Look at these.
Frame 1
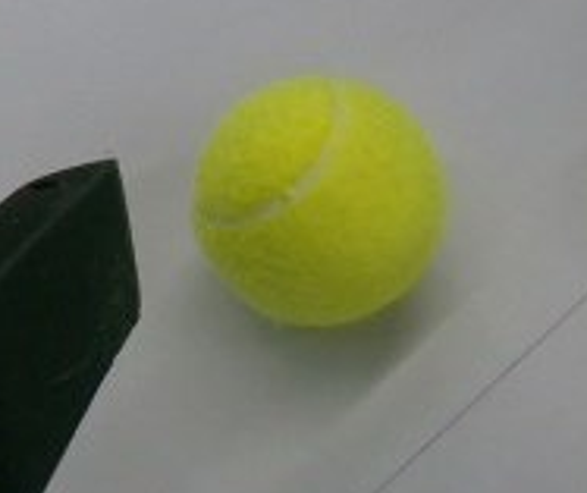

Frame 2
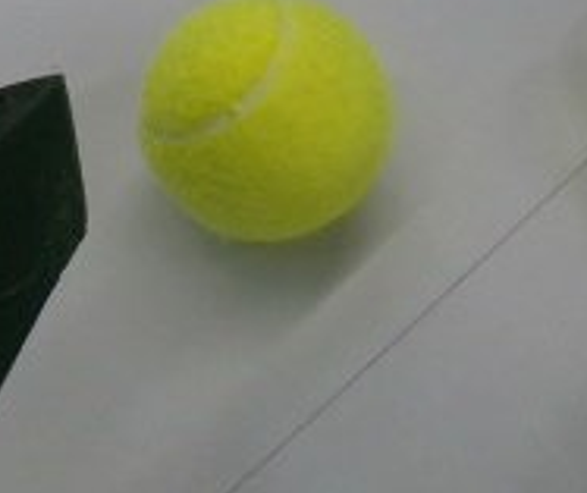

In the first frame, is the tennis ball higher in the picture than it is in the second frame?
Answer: no
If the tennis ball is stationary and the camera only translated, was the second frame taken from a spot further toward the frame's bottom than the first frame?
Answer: yes
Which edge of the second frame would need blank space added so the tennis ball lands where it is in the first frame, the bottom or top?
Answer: top
